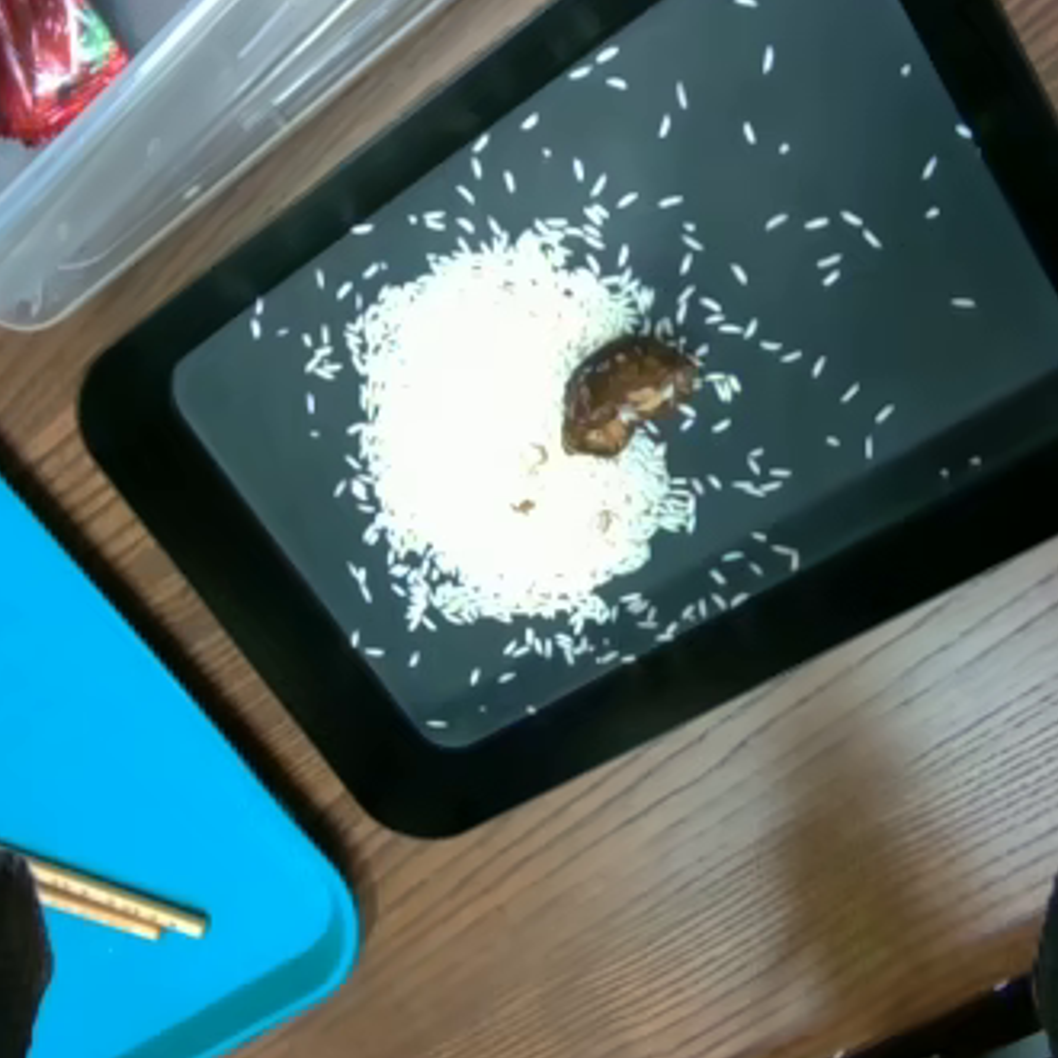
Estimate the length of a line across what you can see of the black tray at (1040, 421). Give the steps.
Real size ≈ 19.8 cm
Edges: (466, 76), (772, 672)
Apparent size = √((772 − 466)² + (672 − 76)²) = 670 px
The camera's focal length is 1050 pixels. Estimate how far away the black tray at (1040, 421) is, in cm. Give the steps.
Distance = focal length × real size ÷ apparent size = 1050 × 19.8 ÷ 670 = 31.0 cm
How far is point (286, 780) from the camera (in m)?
0.391
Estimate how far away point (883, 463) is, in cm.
31.6
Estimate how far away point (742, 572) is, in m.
0.334
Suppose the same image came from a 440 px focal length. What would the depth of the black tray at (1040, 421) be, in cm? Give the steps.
Distance = focal length × real size ÷ apparent size = 440 × 19.8 ÷ 670 = 13.0 cm
